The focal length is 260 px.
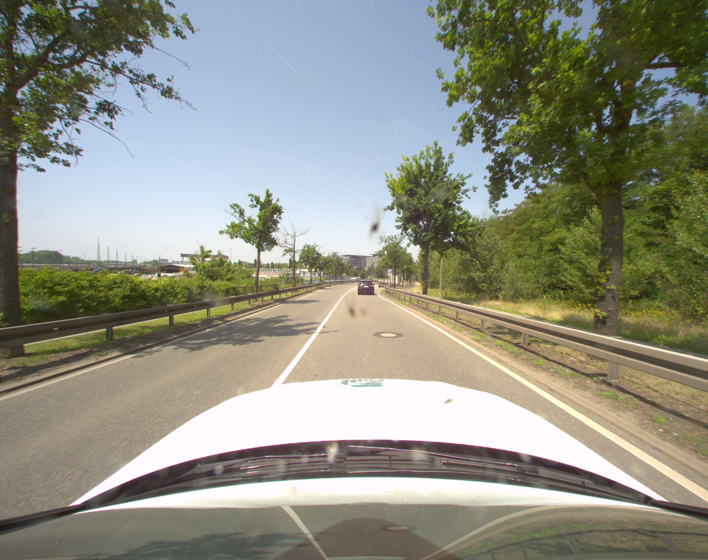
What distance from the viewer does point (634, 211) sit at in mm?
16912

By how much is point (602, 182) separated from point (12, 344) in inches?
395

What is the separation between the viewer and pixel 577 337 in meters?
4.04

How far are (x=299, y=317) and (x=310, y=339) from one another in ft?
13.8

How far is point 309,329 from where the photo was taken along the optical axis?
26.7 feet

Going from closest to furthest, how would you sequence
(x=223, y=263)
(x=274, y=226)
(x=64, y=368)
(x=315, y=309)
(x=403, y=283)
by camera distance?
(x=64, y=368) < (x=315, y=309) < (x=274, y=226) < (x=223, y=263) < (x=403, y=283)

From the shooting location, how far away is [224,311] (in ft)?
39.3

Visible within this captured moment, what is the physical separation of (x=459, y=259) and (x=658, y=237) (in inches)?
433

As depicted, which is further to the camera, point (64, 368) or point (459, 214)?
point (459, 214)

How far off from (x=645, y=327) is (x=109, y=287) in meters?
17.9

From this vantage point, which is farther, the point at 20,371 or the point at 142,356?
the point at 142,356

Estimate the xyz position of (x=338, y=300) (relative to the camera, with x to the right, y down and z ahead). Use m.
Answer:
(-1.52, 1.63, 20.02)

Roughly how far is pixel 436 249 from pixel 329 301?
8.14 m

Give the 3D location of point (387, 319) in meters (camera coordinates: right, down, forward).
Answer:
(1.09, 1.56, 10.16)

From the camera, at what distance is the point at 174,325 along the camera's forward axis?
829 cm

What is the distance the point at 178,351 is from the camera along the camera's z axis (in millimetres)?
5850

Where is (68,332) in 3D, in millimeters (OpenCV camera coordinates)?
(-5410, 1001, 4932)

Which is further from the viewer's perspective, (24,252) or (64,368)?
(24,252)

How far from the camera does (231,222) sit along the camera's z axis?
52.4 feet

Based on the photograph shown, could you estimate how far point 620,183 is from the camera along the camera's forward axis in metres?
4.50

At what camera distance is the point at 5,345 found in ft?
13.2

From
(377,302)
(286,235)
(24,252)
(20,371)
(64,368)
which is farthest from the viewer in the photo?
(286,235)

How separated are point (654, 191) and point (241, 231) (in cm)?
2409
